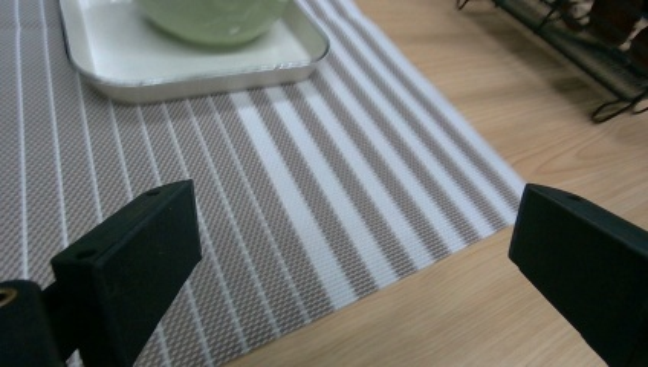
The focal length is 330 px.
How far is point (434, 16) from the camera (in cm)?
33.9
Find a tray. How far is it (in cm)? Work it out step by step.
Pixel: (144, 68)
Endpoints: (68, 51), (327, 51)
Span in pixels = 327 - 68 = 259 px
Physical span: about 14.6 cm
Distance = focal length * physical span / span in pixels = 330 * 14.6 / 259 = 18.6 cm
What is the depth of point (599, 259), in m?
0.067
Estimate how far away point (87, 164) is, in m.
0.154
